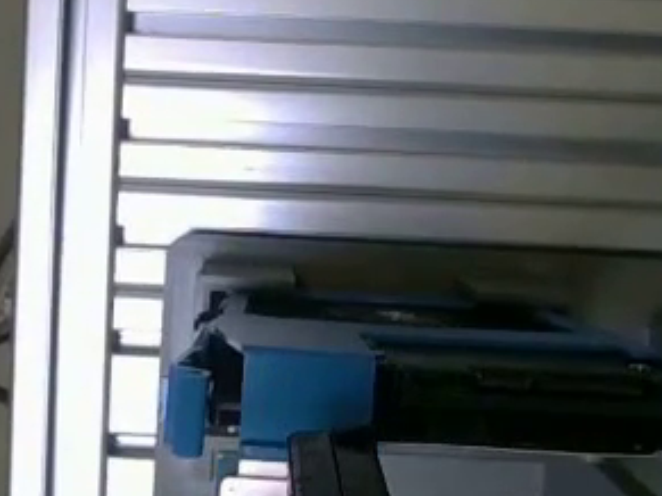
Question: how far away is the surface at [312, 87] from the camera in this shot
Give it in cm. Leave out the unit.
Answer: 33.9

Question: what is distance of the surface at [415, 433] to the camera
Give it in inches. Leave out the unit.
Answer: 7.4

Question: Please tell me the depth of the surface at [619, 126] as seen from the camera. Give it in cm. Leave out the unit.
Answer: 34.8

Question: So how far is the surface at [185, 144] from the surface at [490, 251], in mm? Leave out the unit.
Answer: 122

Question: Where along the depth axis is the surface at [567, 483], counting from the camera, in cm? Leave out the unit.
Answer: 32.8

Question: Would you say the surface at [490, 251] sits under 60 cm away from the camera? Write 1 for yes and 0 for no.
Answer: 1

